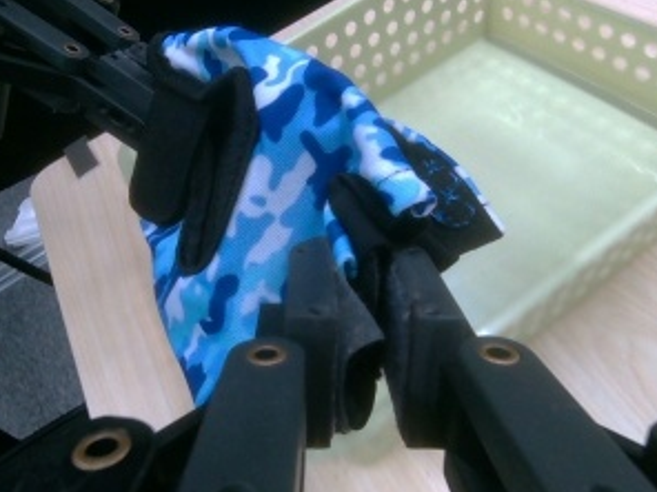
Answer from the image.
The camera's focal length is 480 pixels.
deeper of point (100, 318) and point (365, 267): point (100, 318)
dist point (249, 209) to point (582, 329): 0.198 meters
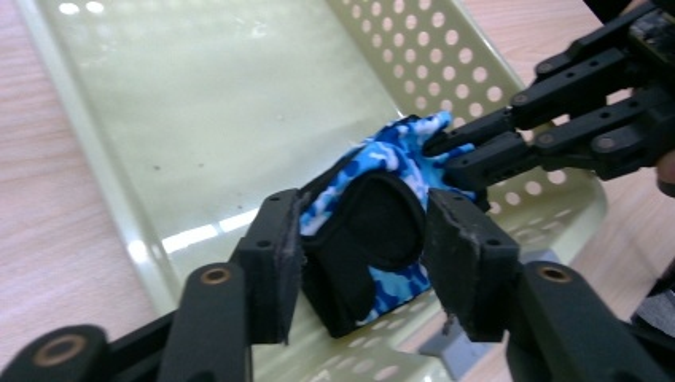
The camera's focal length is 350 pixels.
deeper of point (322, 226) and point (507, 253): point (322, 226)
dist point (513, 129) to point (322, 226): 0.110 meters
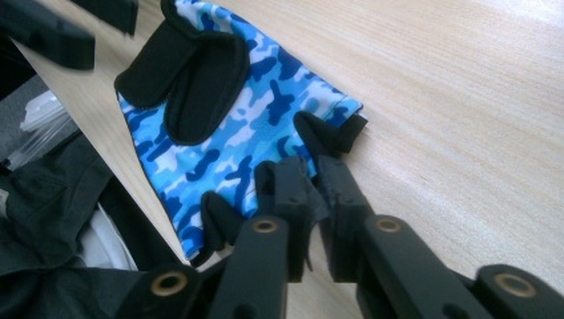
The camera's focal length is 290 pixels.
deeper of point (57, 290) and point (261, 129): point (57, 290)
dist point (261, 129) to point (289, 93): 0.020 meters
